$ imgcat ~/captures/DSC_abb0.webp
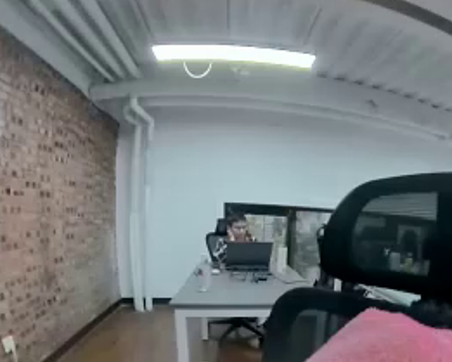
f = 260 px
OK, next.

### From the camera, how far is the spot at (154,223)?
3.23 meters.

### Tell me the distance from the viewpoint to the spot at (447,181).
0.23 meters.

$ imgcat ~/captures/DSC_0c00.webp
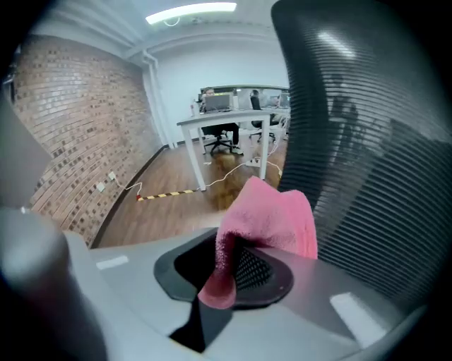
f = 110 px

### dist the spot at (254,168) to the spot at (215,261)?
1.46 meters.

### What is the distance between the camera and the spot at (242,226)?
0.09 meters.

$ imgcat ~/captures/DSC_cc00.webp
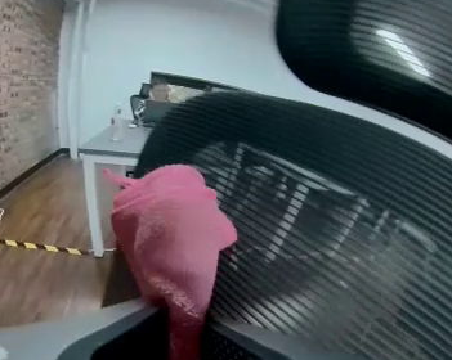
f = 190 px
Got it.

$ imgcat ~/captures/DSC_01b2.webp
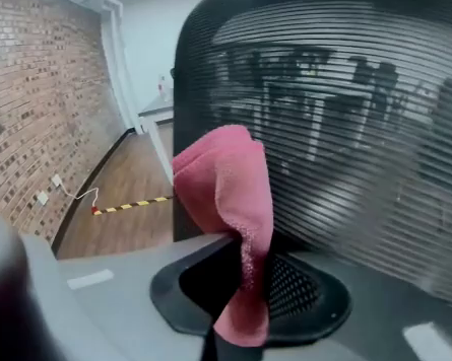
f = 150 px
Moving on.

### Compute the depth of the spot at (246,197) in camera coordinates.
0.10 meters.

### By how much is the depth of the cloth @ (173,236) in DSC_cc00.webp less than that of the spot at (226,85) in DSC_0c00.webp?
2.00 meters.

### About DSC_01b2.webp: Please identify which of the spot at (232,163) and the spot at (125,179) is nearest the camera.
The spot at (232,163).

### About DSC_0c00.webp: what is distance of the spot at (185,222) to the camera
0.88 meters.

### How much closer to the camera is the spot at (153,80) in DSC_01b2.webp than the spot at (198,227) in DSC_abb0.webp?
0.93 meters.

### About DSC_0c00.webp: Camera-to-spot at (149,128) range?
2.10 meters.

